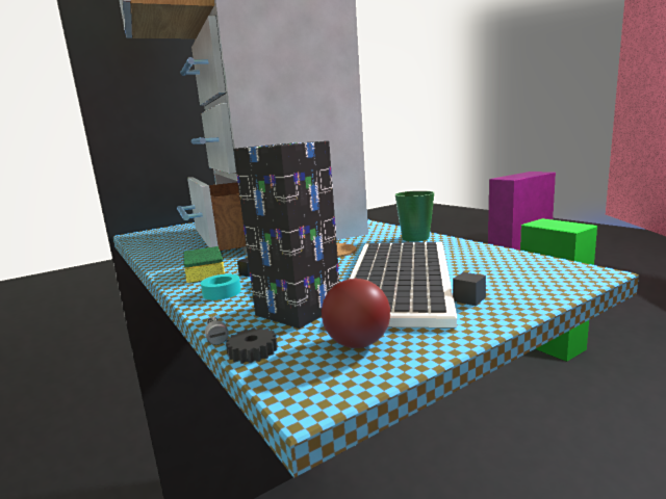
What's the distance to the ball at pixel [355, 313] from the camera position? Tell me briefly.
It's 38.7 cm away.
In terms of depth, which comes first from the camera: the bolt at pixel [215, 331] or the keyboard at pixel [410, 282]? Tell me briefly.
Looks like the bolt.
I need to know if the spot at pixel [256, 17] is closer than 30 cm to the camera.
nope
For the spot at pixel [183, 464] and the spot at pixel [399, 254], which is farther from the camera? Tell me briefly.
Probably the spot at pixel [183, 464].
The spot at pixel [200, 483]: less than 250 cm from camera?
yep
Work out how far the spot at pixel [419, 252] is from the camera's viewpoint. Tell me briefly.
66.4 cm from the camera.
